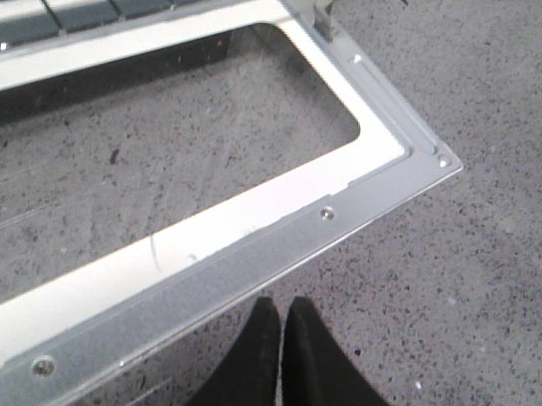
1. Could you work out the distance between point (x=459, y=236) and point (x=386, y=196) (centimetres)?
6.5
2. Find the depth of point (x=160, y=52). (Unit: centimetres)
28.8
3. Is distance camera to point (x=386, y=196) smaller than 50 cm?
Yes
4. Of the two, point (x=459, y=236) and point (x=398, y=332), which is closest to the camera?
point (x=398, y=332)
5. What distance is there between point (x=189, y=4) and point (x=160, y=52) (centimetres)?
3.3
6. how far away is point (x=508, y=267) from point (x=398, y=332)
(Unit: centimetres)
7.9
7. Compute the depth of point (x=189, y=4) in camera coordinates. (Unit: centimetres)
27.2
